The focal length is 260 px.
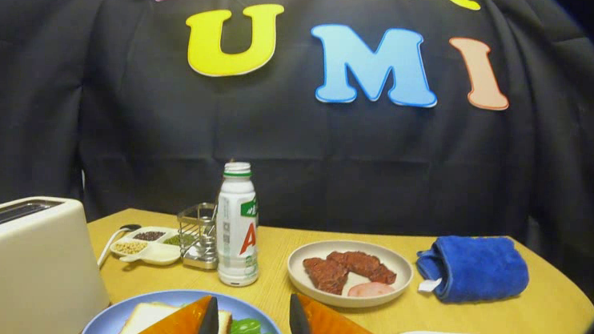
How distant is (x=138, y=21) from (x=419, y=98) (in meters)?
0.971

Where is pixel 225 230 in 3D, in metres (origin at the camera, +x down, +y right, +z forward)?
(0.098, -0.097, 0.338)

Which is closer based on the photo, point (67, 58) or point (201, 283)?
point (201, 283)

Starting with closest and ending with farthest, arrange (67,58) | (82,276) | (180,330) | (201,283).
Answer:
1. (180,330)
2. (82,276)
3. (201,283)
4. (67,58)

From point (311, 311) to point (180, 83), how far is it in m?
0.761

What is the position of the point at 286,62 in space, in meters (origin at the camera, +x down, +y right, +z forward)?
(-0.328, -0.020, 0.668)

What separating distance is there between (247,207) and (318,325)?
10.03 inches

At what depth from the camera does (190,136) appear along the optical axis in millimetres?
687

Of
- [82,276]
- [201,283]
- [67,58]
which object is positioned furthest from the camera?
[67,58]

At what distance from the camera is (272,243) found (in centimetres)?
53.9

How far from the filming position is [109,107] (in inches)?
27.52

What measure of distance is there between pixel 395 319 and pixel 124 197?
842 mm

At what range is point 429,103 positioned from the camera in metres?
0.638

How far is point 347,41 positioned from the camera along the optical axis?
0.654 m

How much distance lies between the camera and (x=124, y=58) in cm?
68.7

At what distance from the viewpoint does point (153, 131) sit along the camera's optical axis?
69.3 centimetres

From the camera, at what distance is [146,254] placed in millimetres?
396

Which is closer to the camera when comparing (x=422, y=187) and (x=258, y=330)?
(x=258, y=330)

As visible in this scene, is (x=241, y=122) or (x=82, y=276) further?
(x=241, y=122)

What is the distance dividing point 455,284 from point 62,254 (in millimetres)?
482

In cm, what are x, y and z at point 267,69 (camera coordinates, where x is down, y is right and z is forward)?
(-30.8, -7.0, 67.1)

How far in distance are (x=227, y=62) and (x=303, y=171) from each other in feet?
1.348

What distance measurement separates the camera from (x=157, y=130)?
69.2 cm
